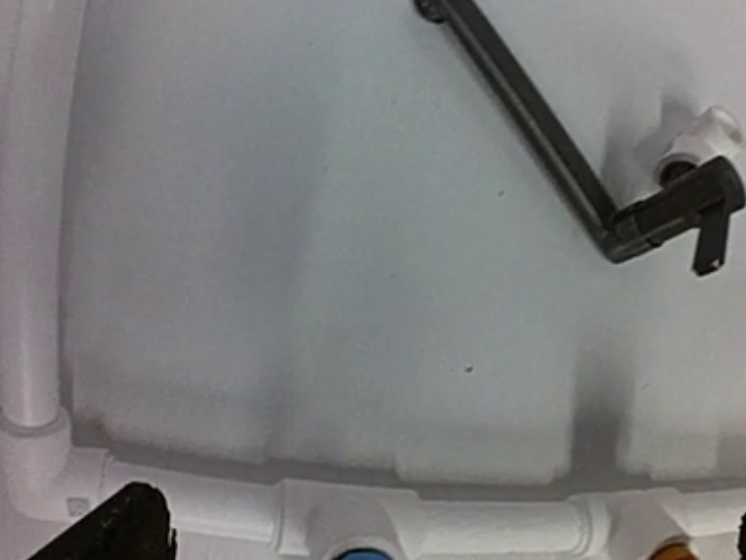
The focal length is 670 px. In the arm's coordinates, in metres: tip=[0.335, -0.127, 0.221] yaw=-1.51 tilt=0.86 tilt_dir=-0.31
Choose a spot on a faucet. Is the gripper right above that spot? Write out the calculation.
Faucet: at (701, 196)
Where the gripper would land: (280, 444)
Error right in the picture ≈ 0.188 m
Error up in the picture ≈ 0.120 m
Picture right, in the arm's axes = (cos(yaw), sin(yaw)) = (cos(-1.51), sin(-1.51)) = (0.061, -0.998)
Picture up, in the arm's axes = (-sin(yaw), cos(yaw)) = (0.998, 0.061)
Move = error right · picture right + error up · picture up = 0.188 · (0.061, -0.998) + 0.120 · (0.998, 0.061) = (0.131, -0.180) m
New position = tip + move = (0.335, -0.127) + (0.131, -0.180) = (0.466, -0.307) m
Distance to move = √(0.131² + (-0.180)²) = 0.223 m
Lined up (within 0.02 m)? 0.223 ≥ 0.02, so no
